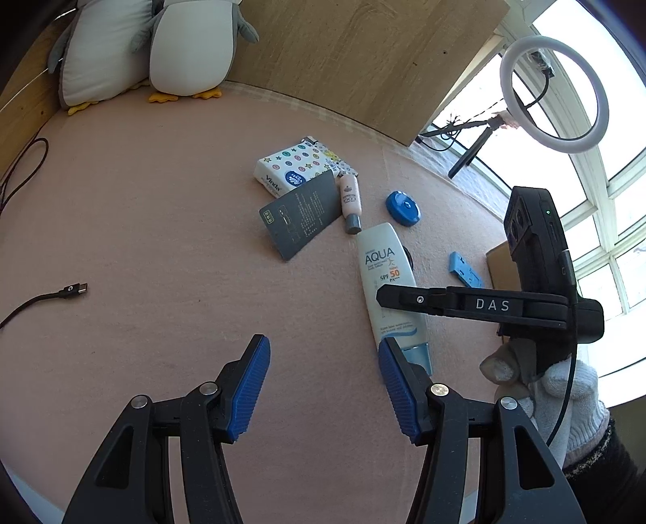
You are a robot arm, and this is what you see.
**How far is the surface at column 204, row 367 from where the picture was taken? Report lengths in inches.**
The camera is 5.8 in from the surface at column 204, row 367.

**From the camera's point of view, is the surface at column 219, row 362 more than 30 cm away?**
no

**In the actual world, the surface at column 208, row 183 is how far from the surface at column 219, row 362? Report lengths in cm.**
The distance is about 15.8 cm.

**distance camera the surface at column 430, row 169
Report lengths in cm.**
41.4 cm from the camera.

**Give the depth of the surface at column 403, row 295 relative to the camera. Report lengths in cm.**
Roughly 18.6 cm.

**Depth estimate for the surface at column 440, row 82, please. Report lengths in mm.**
Somewhere near 296 mm.

